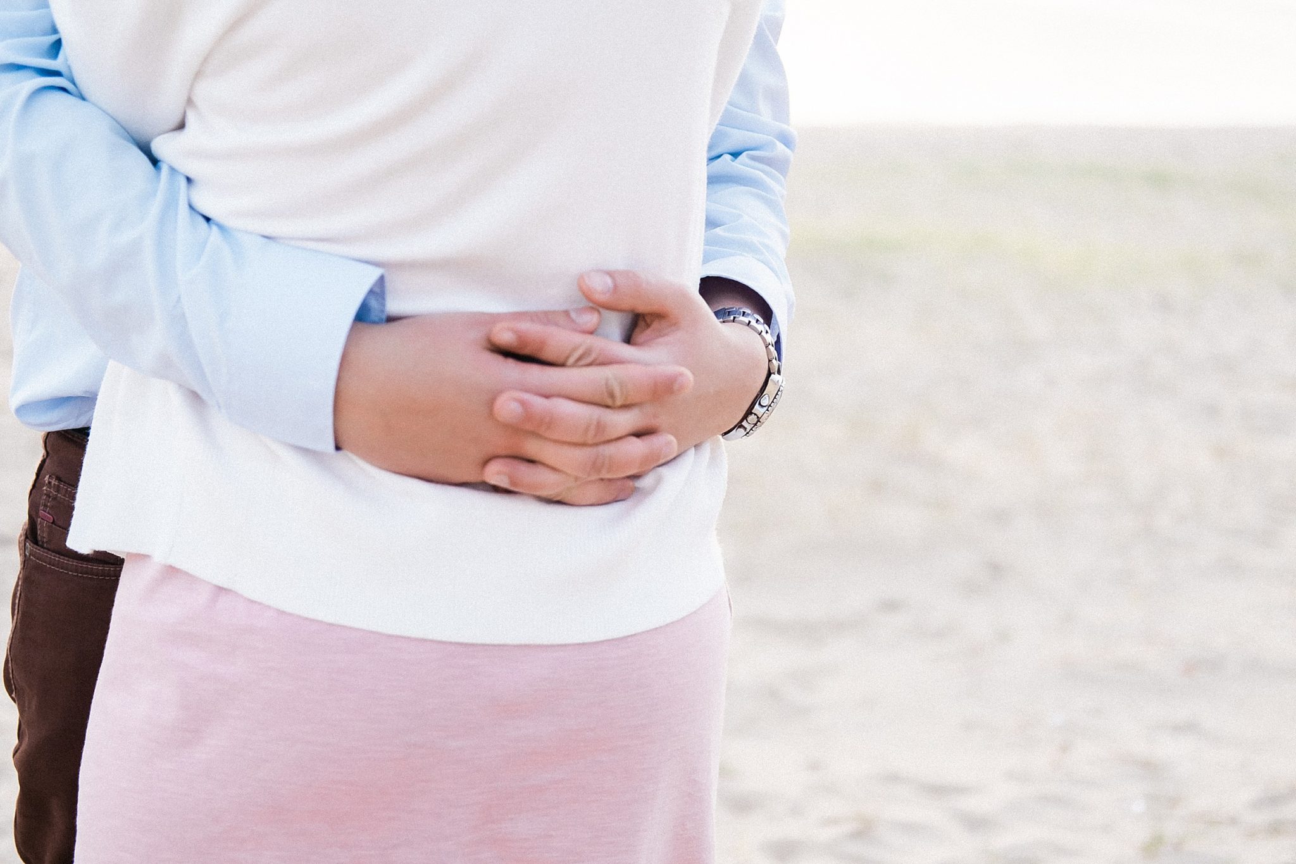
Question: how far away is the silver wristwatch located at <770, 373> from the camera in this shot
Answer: 110.6 cm

